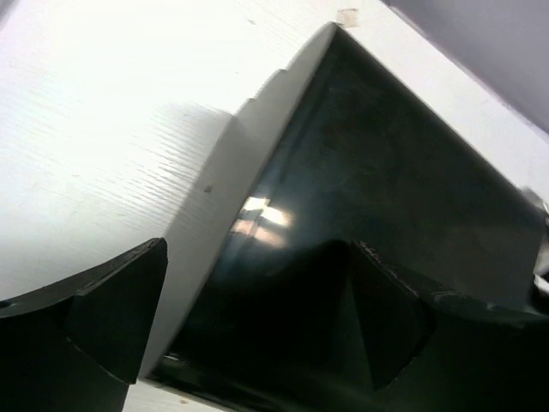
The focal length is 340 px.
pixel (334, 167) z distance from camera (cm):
14.9
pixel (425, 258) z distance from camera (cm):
16.9
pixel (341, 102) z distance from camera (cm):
15.2
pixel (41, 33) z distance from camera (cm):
26.6
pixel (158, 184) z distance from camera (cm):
29.6
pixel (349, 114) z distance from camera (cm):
15.3
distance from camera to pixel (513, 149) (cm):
50.4
